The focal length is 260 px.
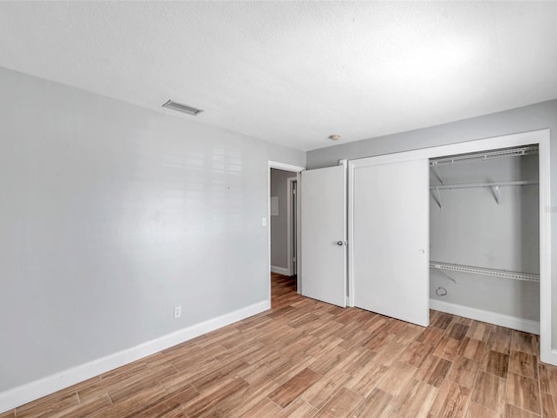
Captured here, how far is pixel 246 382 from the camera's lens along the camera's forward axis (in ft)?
6.99

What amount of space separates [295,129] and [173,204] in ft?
5.68

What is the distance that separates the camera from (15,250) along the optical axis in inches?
70.0

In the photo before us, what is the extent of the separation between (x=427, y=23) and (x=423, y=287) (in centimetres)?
284

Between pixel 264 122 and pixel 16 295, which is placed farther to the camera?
pixel 264 122

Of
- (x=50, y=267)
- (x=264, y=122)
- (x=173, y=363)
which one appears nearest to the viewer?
(x=50, y=267)

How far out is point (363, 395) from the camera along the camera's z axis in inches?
79.4

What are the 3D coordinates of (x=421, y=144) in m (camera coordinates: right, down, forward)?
(1.77, -0.80, 3.30)

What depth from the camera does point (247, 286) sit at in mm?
3465

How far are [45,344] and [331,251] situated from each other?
336 cm

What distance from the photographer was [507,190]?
327cm

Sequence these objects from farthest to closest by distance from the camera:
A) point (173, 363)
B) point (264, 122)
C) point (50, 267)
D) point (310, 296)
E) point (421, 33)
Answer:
point (310, 296), point (264, 122), point (173, 363), point (50, 267), point (421, 33)

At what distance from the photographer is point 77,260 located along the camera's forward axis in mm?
2051

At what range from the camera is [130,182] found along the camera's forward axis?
93.2 inches

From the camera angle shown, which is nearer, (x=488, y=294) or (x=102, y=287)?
(x=102, y=287)

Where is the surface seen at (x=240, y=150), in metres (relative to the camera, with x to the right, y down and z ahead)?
(-0.51, -0.77, 3.36)

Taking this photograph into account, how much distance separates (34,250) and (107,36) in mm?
1624

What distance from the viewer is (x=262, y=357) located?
8.22 ft

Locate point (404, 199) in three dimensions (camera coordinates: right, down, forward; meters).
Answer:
(1.61, -0.12, 3.39)

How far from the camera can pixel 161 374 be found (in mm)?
2191

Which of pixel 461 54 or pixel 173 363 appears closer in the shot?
pixel 461 54

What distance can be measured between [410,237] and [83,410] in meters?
3.60

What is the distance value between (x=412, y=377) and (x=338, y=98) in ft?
8.29
